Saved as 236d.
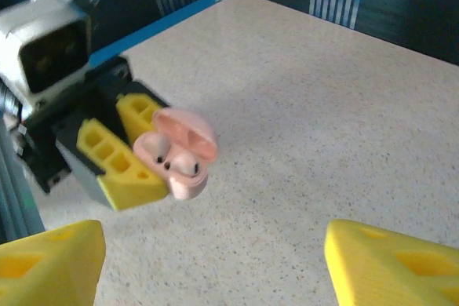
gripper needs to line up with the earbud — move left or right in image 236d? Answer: Left.
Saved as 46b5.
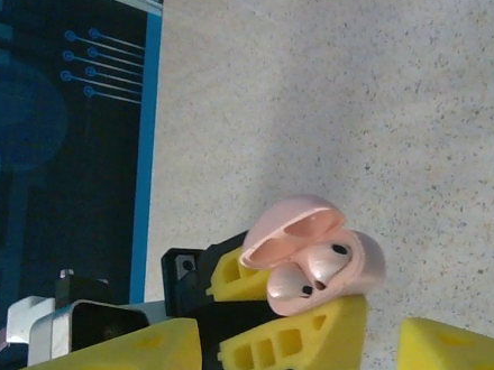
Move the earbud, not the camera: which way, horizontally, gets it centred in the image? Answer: Left.
